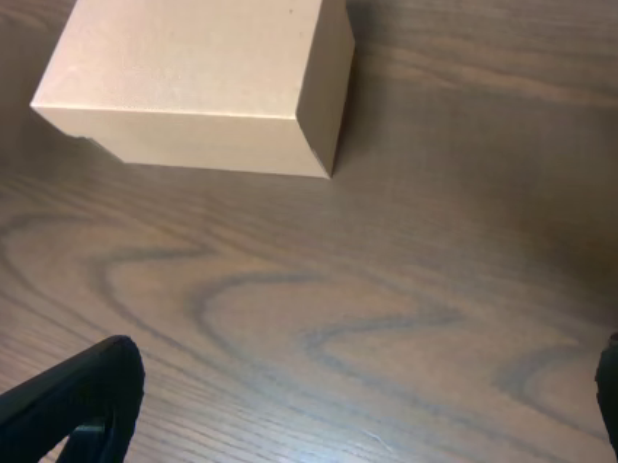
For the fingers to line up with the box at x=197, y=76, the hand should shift four inches to the left.
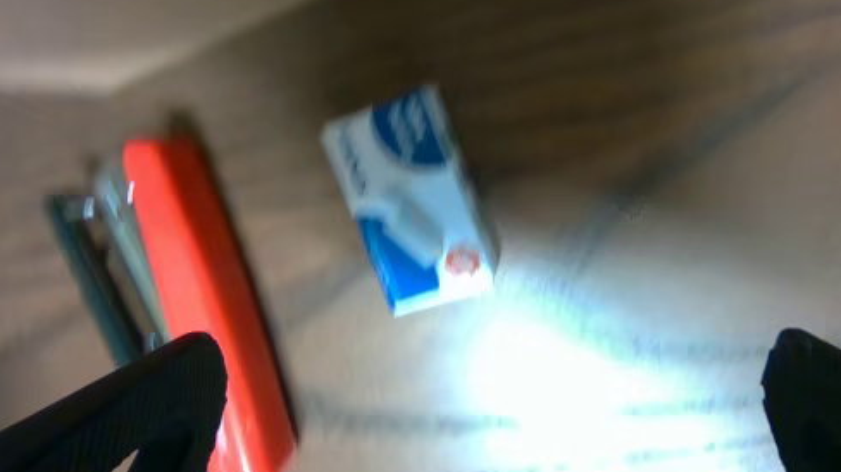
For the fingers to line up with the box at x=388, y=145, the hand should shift one inch to the left.
